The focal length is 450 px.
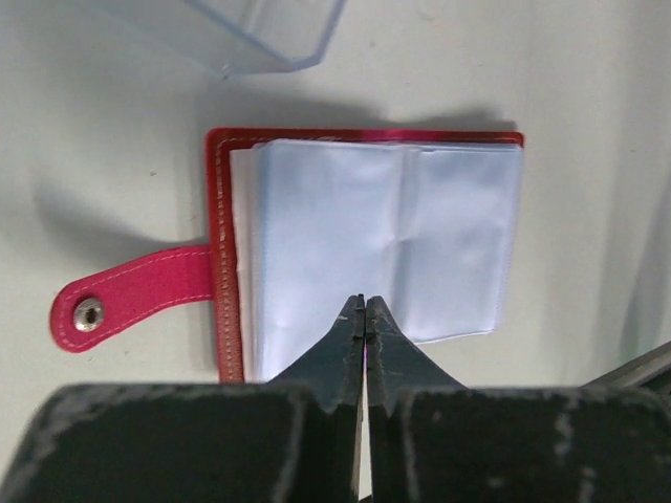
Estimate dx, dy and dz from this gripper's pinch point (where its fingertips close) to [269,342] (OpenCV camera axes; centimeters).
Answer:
(-3.6, 1.6, 3.0)

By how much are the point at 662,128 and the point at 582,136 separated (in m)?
0.089

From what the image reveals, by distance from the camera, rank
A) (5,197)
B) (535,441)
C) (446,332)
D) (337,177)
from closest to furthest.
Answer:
(535,441) < (5,197) < (337,177) < (446,332)

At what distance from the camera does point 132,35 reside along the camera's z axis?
0.140 metres

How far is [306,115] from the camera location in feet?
0.565

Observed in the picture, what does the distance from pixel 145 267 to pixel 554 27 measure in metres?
0.219

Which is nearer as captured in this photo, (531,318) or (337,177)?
(337,177)

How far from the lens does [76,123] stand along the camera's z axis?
0.140 m

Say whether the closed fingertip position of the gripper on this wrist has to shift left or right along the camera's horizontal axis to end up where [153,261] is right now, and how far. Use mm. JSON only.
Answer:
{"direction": "left", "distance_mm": 72}

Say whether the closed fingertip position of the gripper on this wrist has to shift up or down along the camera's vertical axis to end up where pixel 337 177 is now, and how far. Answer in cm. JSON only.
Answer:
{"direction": "up", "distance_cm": 4.7}

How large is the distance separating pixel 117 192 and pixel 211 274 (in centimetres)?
4.1

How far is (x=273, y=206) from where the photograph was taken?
163 mm

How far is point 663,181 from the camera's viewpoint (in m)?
0.308

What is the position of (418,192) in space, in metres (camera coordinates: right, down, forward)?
(0.036, -0.026, 0.193)

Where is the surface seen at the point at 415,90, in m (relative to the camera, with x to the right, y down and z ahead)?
(0.035, -0.069, 0.191)

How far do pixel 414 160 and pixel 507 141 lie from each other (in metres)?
0.066

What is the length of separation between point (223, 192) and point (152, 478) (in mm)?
132

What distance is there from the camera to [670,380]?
0.388 meters

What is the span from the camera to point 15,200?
0.456ft

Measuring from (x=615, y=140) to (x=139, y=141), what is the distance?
268mm

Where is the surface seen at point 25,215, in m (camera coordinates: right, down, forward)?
(-0.092, -0.011, 0.141)

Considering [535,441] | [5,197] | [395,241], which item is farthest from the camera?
[395,241]

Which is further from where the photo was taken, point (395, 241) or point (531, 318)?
point (531, 318)

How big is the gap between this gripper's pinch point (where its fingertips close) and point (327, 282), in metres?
0.037

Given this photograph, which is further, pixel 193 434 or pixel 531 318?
pixel 531 318

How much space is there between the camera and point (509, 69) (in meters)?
0.212

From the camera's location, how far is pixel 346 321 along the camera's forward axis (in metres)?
0.120
